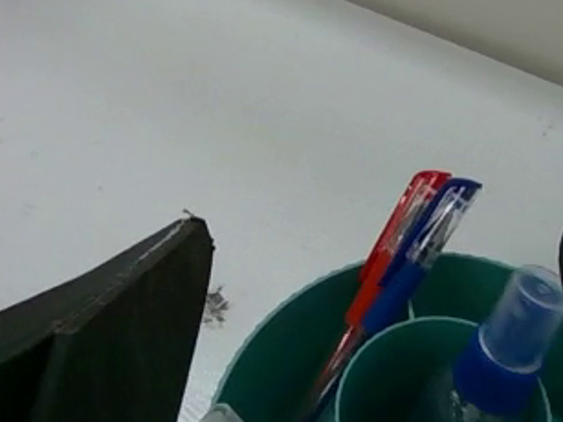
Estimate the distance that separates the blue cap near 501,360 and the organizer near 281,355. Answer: 99 mm
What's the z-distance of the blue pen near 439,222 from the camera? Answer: 246 mm
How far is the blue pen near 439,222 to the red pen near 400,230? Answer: 14 mm
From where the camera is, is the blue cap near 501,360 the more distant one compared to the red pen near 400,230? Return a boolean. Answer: false
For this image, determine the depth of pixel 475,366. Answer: 205 mm
